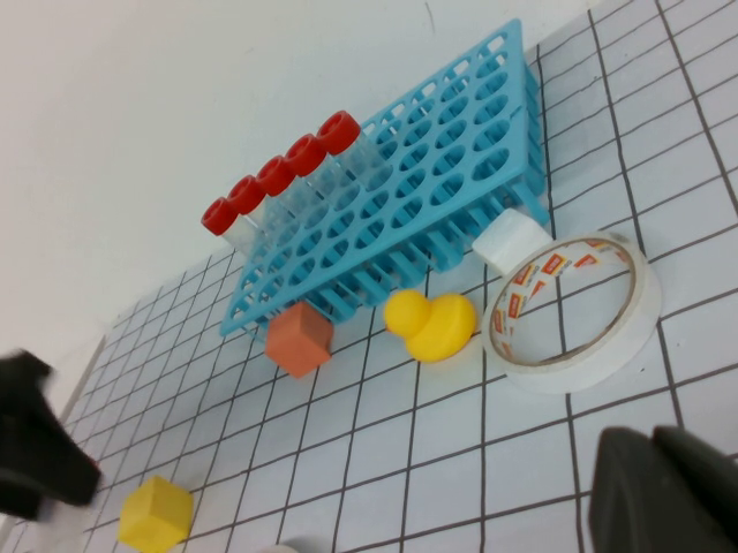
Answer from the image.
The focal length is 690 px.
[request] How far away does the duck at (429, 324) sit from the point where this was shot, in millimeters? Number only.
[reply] 368
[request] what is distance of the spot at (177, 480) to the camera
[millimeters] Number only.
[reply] 490
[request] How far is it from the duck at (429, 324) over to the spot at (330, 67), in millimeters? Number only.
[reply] 316
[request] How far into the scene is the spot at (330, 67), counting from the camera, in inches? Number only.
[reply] 23.5
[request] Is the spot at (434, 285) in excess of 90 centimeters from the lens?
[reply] No
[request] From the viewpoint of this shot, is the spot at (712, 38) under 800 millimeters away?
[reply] Yes
